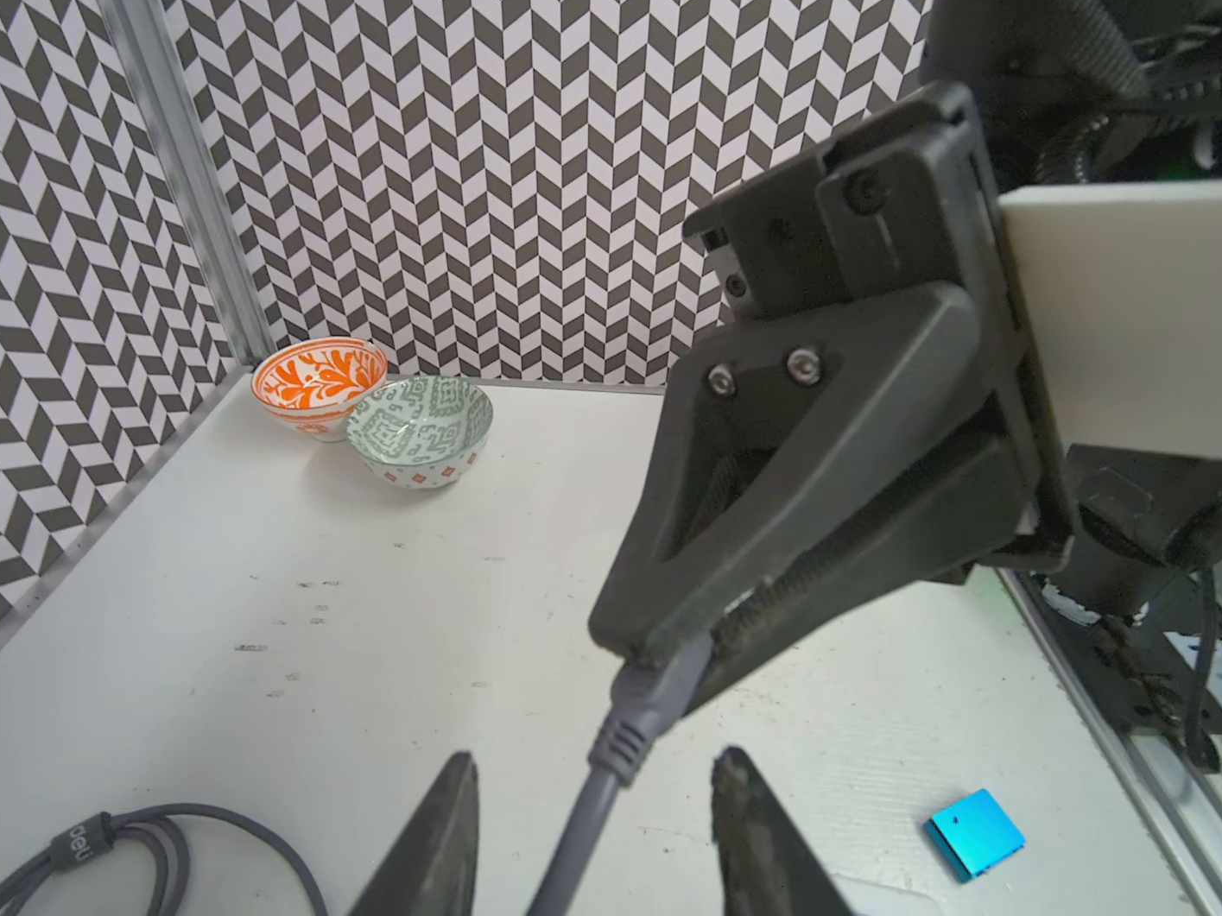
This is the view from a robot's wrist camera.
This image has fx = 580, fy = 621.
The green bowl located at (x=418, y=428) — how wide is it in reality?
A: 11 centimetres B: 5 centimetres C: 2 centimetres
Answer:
A
